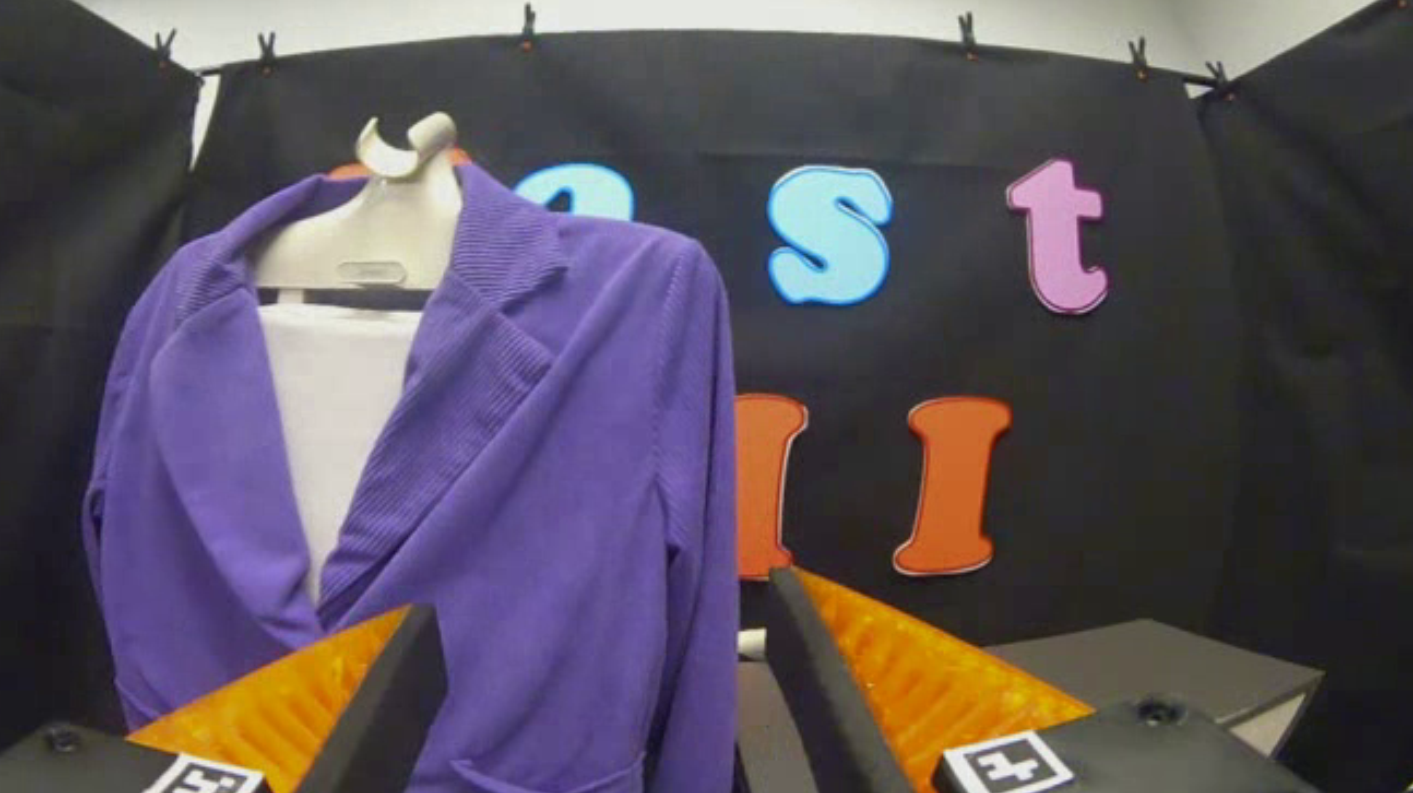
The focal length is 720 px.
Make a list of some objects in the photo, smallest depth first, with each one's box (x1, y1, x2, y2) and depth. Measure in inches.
1. white clothes hanger: [253, 111, 463, 291]; 18.0 in
2. black curtain: [186, 31, 1240, 642]; 36.1 in
3. orange letter: [893, 398, 1011, 577]; 37.6 in
4. orange letter: [734, 393, 808, 581]; 40.5 in
5. pink letter: [1007, 159, 1107, 315]; 40.7 in
6. blue letter: [769, 166, 893, 304]; 42.8 in
7. blue letter: [513, 162, 633, 221]; 45.8 in

